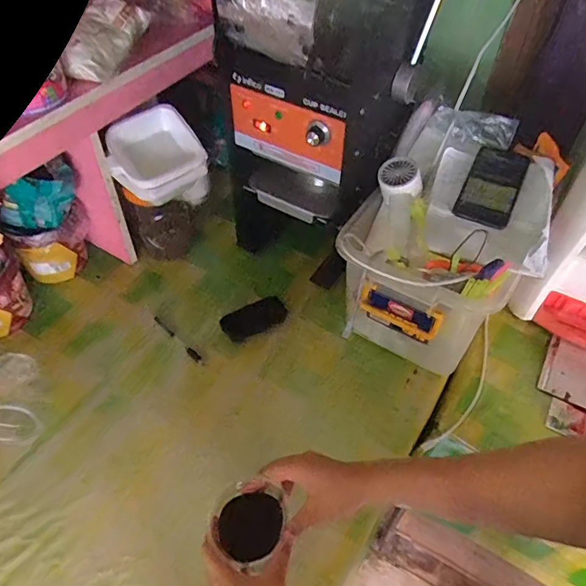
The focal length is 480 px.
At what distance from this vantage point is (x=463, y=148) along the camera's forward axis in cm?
75.1

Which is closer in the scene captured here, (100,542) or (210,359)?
(100,542)

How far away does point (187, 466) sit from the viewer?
27.03 inches

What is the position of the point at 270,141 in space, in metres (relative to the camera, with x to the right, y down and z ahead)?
(-0.035, -0.230, 0.726)

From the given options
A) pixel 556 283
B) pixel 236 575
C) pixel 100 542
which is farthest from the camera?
pixel 556 283

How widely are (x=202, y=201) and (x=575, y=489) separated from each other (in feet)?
2.522

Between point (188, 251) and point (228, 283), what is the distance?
11.6 centimetres

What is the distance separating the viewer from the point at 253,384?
2.456 ft

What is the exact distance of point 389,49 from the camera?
677 millimetres

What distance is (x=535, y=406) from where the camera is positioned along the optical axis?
2.476 feet

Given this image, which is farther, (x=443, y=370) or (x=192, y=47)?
(x=443, y=370)

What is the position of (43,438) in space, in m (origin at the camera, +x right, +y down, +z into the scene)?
(-0.369, 0.216, 0.707)

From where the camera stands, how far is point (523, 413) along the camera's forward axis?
74.9 centimetres

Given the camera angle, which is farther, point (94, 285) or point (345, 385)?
point (94, 285)

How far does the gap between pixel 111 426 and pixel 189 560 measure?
8.89 inches

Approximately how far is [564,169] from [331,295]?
0.402m

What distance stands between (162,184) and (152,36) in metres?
0.235

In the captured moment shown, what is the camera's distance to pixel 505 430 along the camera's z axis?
0.739m

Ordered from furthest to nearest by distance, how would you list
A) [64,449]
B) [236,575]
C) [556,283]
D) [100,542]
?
[556,283] > [64,449] > [100,542] > [236,575]

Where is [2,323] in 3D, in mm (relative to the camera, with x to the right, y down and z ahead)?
(-476, 49, 783)

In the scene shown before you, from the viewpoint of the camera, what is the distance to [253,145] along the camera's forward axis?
76.0cm

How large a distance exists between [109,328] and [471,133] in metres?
0.675

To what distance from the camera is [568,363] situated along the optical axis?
80.0cm
